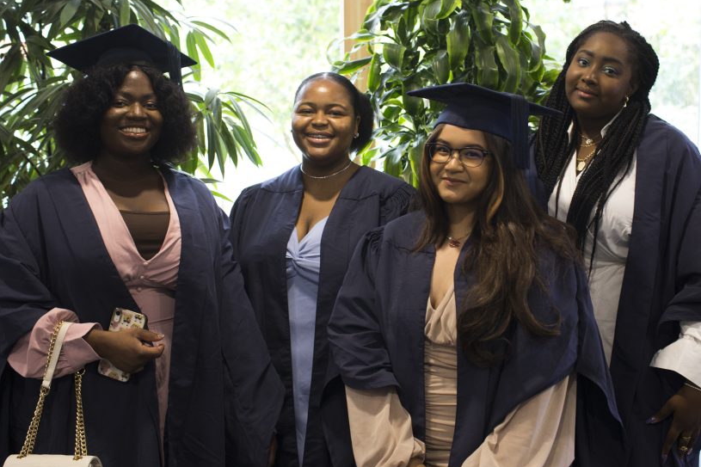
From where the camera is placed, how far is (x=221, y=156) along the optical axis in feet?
9.15

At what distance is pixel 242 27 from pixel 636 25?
72.1 inches

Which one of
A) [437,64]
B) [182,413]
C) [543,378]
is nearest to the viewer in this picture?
[543,378]

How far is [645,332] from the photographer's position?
2049 millimetres

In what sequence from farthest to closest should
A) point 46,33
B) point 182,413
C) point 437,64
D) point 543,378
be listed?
point 46,33 > point 437,64 > point 182,413 > point 543,378

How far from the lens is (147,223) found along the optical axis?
6.93 feet

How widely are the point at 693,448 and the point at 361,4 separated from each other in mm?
2394

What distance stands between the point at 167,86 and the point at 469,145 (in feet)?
2.69

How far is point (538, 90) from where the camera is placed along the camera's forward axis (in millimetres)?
2939

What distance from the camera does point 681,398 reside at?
1.99 metres

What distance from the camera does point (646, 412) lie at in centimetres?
205

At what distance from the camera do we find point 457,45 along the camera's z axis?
2.71 meters

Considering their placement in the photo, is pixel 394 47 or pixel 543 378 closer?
pixel 543 378

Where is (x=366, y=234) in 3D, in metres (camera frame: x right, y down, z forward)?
(0.04, 0.00, 2.06)

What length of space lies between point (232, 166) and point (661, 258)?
2.16 meters

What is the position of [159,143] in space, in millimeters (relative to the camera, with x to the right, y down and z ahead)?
(-514, -243, 2254)

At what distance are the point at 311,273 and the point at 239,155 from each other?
3.65 ft

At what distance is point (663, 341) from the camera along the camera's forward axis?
2.07 meters

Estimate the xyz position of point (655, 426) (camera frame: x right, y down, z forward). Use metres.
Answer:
(0.75, 0.47, 2.05)

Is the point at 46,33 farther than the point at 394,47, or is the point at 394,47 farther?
the point at 46,33

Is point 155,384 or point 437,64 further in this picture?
point 437,64

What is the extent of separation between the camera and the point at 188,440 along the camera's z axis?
2163mm

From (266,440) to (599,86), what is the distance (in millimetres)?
1262
